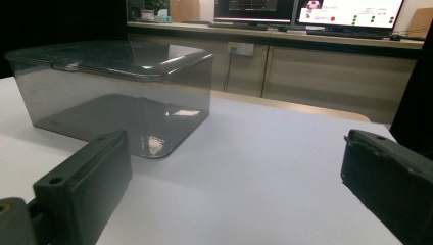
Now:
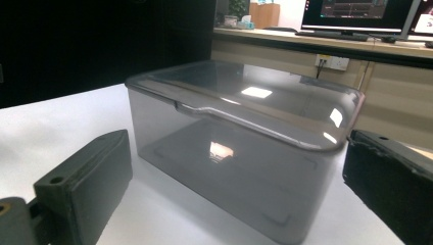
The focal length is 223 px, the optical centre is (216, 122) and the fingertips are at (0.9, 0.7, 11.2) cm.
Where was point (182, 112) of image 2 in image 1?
[58, 72]
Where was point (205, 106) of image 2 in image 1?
[74, 63]
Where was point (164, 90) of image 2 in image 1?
[42, 57]
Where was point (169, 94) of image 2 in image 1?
[45, 59]
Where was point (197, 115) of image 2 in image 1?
[70, 71]
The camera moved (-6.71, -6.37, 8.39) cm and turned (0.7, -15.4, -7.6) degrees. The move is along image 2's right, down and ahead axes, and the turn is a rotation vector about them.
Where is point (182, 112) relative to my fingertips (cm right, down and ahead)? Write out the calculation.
Match in image 1: (58, 72)
Lens distortion: small
Corrected for the turn = (58, 72) rotated by (-0.7, 15.4, 7.6) degrees = (142, 67)
Shift in y = 67 - 112 = -45 px
Pixels from centre = 67 - 122 = -55 px
Depth = (focal length * move down - pixels from centre * move ahead) / shift = (223 * (-6.37) - (-55) * 8.39) / (-45) = (-1420.51 - (-461.45)) / (-45) = -959.06 / (-45) = 21.3 cm
Right of the camera = (x - centre x) * depth / focal length = (182 - 216) * 21.3 / 223 = -3.2 cm
Down from the camera = (y - centre y) * depth / focal length = (112 - 122) * 21.3 / 223 = -1.0 cm
Offset = (right, down, depth) - fingertips = (-3.2, -1.0, 21.3) - (0.9, 0.7, 11.2) = (-4.1, -1.7, 10.1) cm
Between the fingers? no
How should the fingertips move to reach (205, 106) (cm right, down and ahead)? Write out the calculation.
Match in image 1: (74, 63)
Lens distortion: small
Corrected for the turn = (74, 63) rotated by (-0.7, 15.4, 7.6) degrees = (155, 60)
Shift in x = 155 - 205 = -50 px
Pixels from centre = 155 - 216 = -61 px
Depth = (focal length * move right - pixels from centre * move ahead) / shift = (223 * (-6.71) - (-61) * 8.39) / (-50) = (-1496.33 - (-511.79)) / (-50) = -984.54 / (-50) = 19.7 cm
Right of the camera = (x - centre x) * depth / focal length = (205 - 216) * 19.7 / 223 = -1.0 cm
Down from the camera = (y - centre y) * depth / focal length = (106 - 122) * 19.7 / 223 = -1.4 cm
Offset = (right, down, depth) - fingertips = (-1.0, -1.4, 19.7) - (0.9, 0.7, 11.2) = (-1.9, -2.1, 8.5) cm
Between the fingers? no
